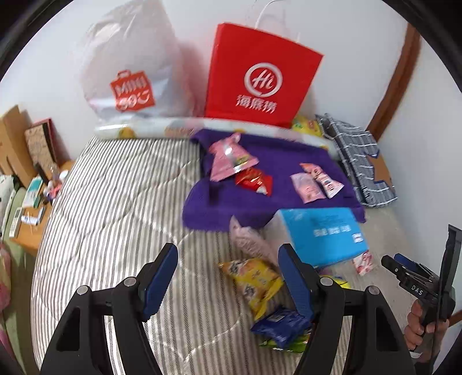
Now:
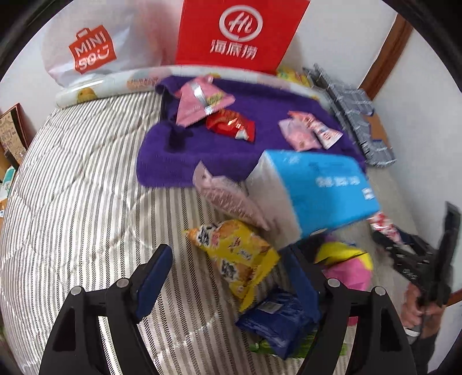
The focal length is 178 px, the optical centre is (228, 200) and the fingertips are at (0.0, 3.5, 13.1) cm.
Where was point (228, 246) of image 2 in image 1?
[251, 275]
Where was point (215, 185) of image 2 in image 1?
[243, 234]
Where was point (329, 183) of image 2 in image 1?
[324, 233]
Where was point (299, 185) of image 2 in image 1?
[301, 236]
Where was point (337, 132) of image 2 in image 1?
[339, 184]
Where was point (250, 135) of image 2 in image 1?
[268, 190]
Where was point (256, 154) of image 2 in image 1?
[272, 209]
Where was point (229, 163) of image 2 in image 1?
[253, 216]
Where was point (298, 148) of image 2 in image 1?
[305, 200]
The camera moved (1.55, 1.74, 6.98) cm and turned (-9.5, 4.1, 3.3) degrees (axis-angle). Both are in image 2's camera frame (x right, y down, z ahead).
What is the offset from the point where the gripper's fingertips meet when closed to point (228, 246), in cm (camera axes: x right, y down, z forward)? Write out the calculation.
Same point in image 1: (251, 275)
Lens distortion: too large to triangulate
Depth by eye ≈ 11.8 cm
Right of the camera = (x - centre x) * depth / focal length = (228 - 228) * 11.8 / 178 = 0.0 cm
Down from the camera = (y - centre y) * depth / focal length = (246 - 200) * 11.8 / 178 = 3.0 cm
Offset = (right, down, depth) - fingertips = (0.0, 3.0, 11.8) - (0.0, 3.5, 13.1) = (0.0, -0.5, -1.3) cm
Would closing now pinch that exact spot? yes
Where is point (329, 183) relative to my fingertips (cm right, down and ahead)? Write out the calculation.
Same point in image 1: (324, 233)
Lens distortion: too large to triangulate
Depth by eye ≈ 15.2 cm
Right of the camera ≈ 9.8 cm
Down from the camera ≈ -1.7 cm
Offset = (right, down, depth) - fingertips = (9.8, -1.7, 15.2) - (0.0, 3.5, 13.1) = (9.8, -5.2, 2.1) cm
Would closing now pinch that exact spot? no
